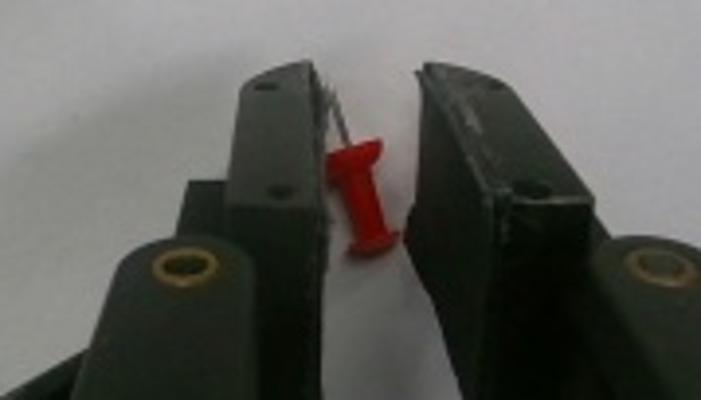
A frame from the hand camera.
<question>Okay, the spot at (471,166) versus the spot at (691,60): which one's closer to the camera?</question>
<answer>the spot at (471,166)</answer>
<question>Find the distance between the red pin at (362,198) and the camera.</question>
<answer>About 11.2 centimeters from the camera.</answer>
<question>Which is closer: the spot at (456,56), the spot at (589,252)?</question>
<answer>The spot at (589,252).</answer>
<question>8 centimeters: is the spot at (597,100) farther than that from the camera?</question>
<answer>Yes.</answer>
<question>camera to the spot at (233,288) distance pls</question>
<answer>It's about 6.7 centimeters away.</answer>
